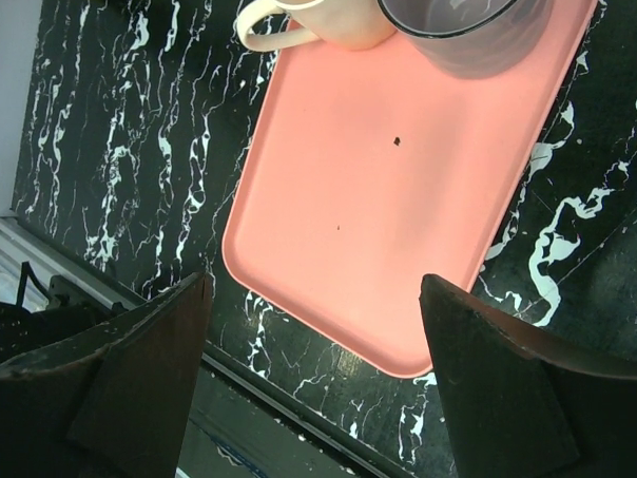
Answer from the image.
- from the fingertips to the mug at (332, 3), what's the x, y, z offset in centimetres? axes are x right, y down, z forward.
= (1.0, -15.6, 10.0)
